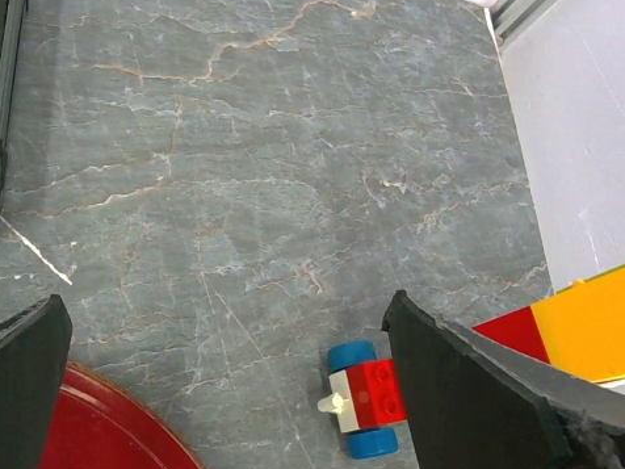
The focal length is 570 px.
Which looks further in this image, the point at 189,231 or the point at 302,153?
the point at 302,153

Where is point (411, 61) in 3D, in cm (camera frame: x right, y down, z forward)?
(8.0, -14.5, 49.2)

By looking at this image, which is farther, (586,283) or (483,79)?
(483,79)

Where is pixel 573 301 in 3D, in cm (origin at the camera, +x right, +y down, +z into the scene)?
(9.0, 2.4, 21.3)

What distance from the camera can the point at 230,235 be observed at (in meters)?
0.35

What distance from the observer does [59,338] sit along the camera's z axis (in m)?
0.13

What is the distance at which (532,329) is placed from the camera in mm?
228

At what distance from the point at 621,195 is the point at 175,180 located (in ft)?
1.14

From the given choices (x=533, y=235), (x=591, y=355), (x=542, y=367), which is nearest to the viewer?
(x=542, y=367)

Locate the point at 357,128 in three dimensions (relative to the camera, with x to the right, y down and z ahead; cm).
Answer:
(3.2, -7.9, 43.3)

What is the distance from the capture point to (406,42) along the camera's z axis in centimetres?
50.0

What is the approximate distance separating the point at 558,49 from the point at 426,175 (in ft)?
0.71

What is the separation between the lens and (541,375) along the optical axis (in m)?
0.10

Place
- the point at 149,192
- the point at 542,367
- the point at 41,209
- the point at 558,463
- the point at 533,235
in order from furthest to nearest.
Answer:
1. the point at 533,235
2. the point at 149,192
3. the point at 41,209
4. the point at 542,367
5. the point at 558,463

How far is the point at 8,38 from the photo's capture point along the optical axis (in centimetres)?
27.9

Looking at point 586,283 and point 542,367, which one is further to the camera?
point 586,283

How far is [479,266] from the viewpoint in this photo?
429 mm

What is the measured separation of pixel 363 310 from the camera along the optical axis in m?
0.37

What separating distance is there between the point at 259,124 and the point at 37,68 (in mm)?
148

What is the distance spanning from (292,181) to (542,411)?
31.3cm

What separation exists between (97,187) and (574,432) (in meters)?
0.30

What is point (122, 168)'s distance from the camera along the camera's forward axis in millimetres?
332

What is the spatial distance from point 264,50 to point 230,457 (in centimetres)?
28.7
